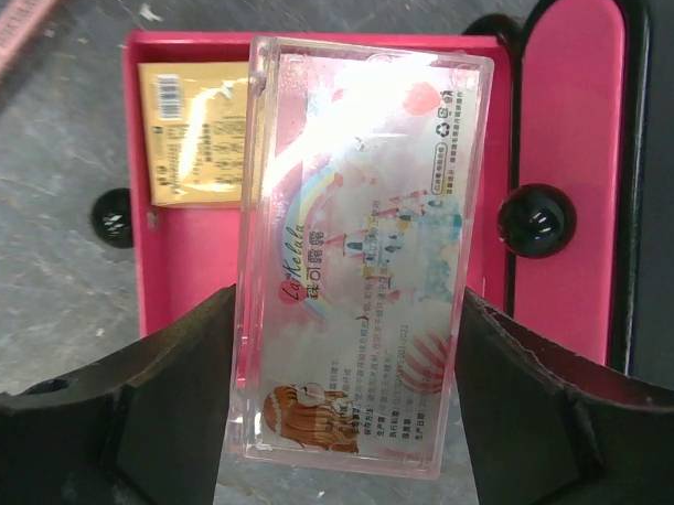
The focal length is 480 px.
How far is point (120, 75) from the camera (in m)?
0.26
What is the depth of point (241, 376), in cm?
12.8
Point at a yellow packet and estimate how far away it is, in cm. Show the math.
Position in the image: (194, 94)
Edge pixels: (193, 63), (193, 205)
Size in the image = 205 - 63 = 142 px
True size: about 6.5 cm
Depth = focal length * true size / size in the image = 480 * 6.5 / 142 = 22.0 cm
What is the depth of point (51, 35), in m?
0.25
